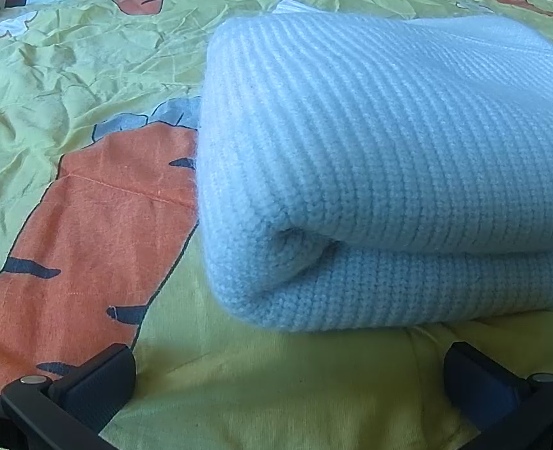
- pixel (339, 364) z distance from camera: 5.6in
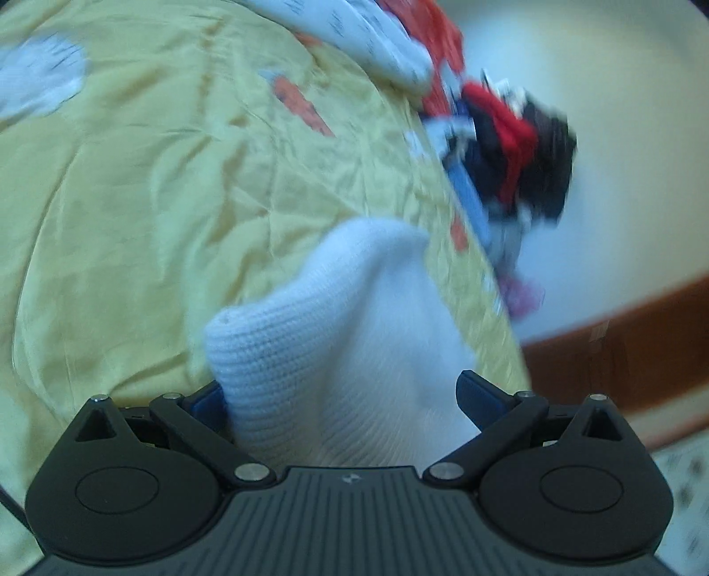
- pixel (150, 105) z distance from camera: 5.1in
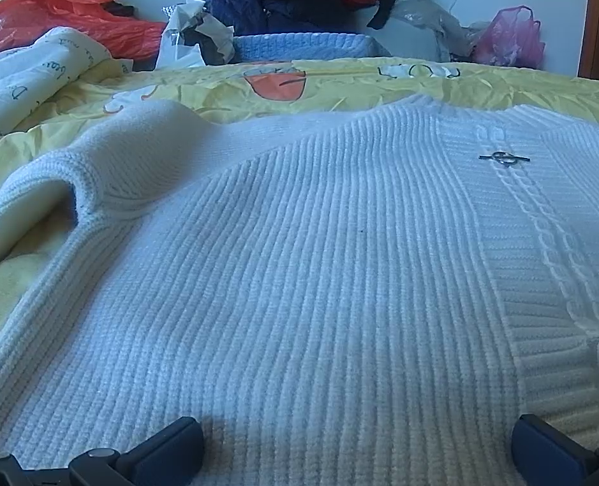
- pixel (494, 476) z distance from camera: 4.6in
